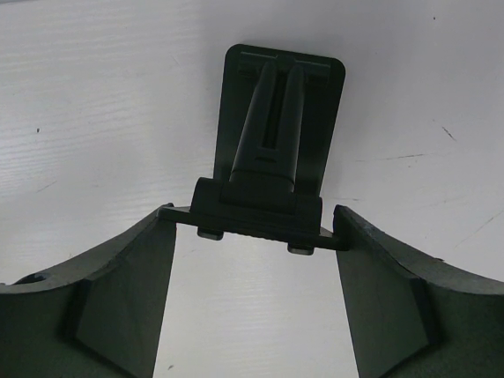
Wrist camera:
Distance the end effector must still advance to come level with the black bracket at pixel [280, 114]? Answer in a sentence.
Answer:
For the fingertips to be even with the black bracket at pixel [280, 114], the arm must advance 0.040 metres.
What's the sideways correction so the jaws line up with the black bracket at pixel [280, 114]? Answer in a sentence.
Answer:
Laterally, the black bracket at pixel [280, 114] lies away from the gripper tips by 0.011 metres to the right.
